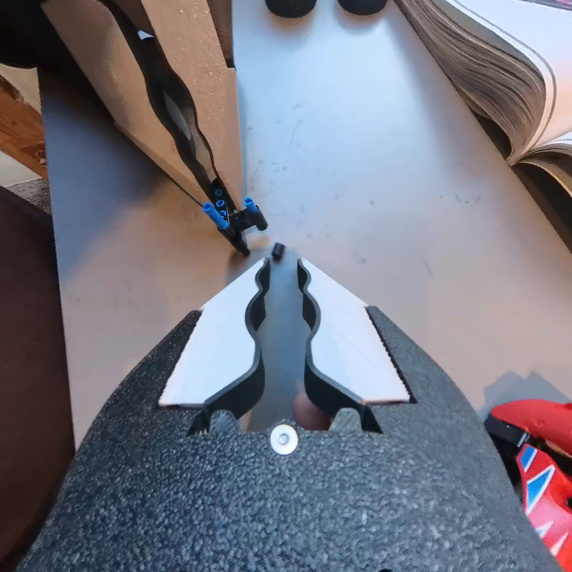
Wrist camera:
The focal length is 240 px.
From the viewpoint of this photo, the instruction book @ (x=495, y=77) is 16 cm away.
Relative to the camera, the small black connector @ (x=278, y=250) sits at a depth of 15 cm.
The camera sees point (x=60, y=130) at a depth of 17 cm.
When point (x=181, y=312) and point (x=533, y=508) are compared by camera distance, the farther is point (x=181, y=312).
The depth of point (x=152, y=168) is 17 cm.
